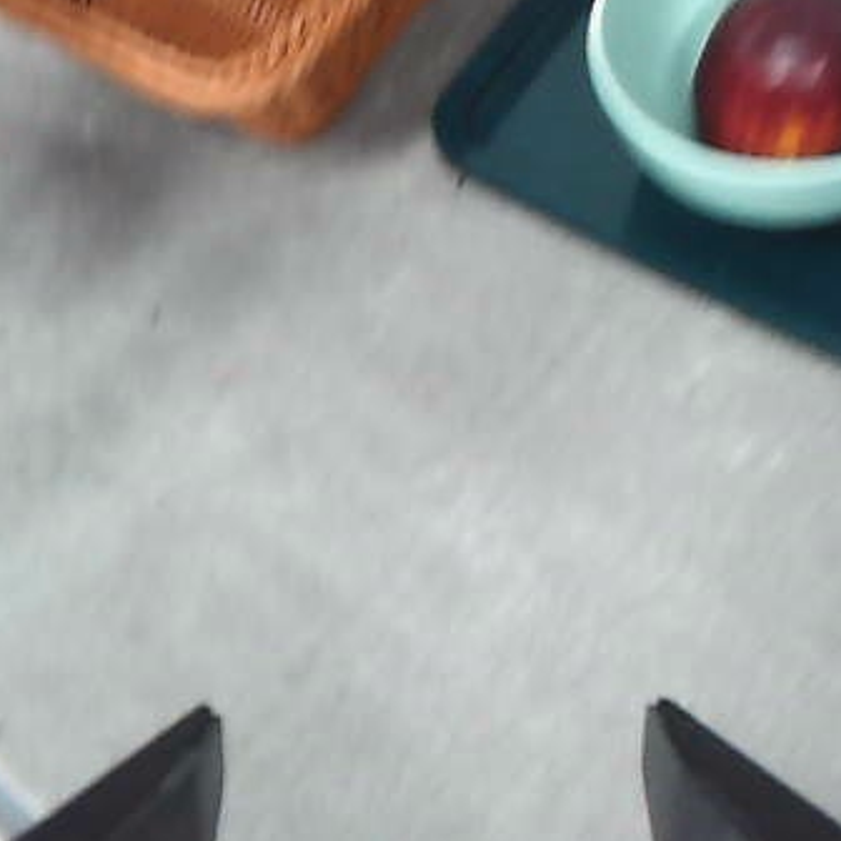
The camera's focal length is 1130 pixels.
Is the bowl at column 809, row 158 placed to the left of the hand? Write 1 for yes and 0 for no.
0

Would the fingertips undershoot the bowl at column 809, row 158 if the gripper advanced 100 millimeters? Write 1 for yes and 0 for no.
1

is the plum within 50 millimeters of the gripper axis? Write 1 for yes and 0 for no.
0

